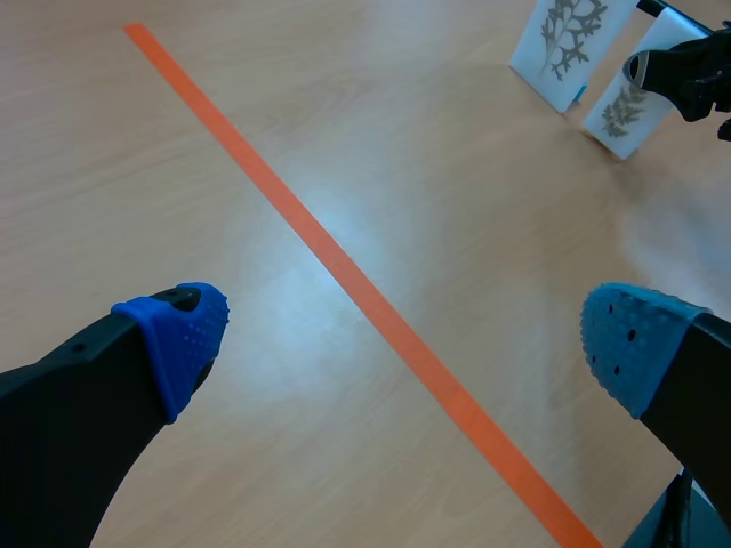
pixel x=118, y=502 z-depth (centimeters) = 23.6
front-most of pixel x=181, y=206, pixel x=600, y=33 = pixel x=181, y=206
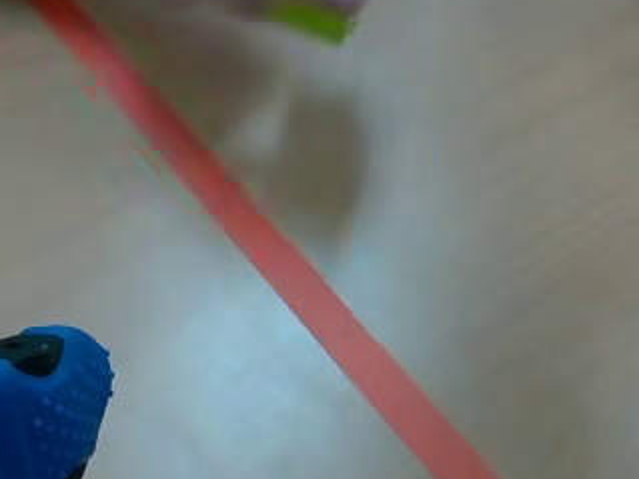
pixel x=259, y=249 z-depth (centimeters) = 33.3
front-most of pixel x=345, y=111, pixel x=87, y=399 = pixel x=87, y=399
